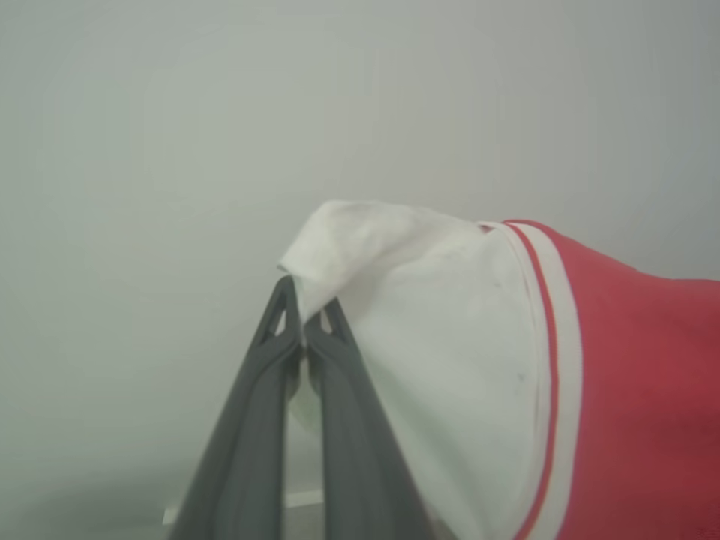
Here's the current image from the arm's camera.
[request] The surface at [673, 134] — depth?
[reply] ~16.0in.
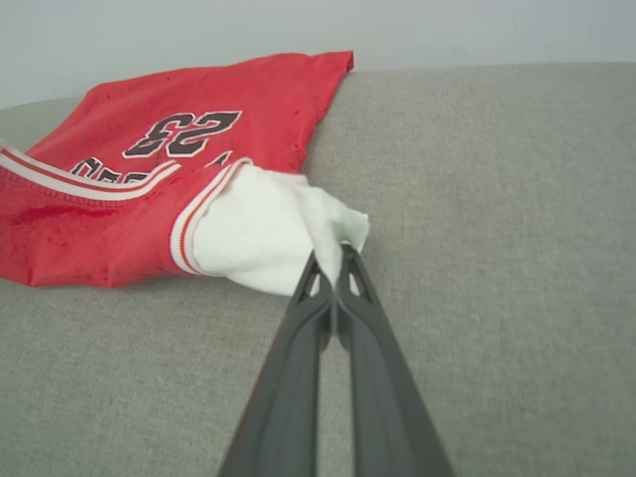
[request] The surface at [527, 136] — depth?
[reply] ~9.5in.
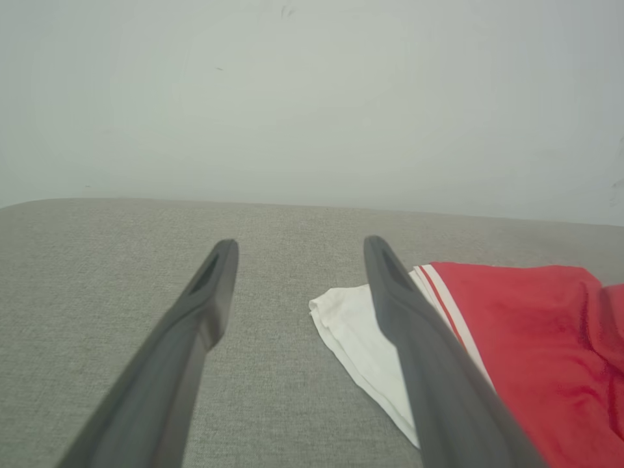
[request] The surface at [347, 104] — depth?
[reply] ~22.1in.
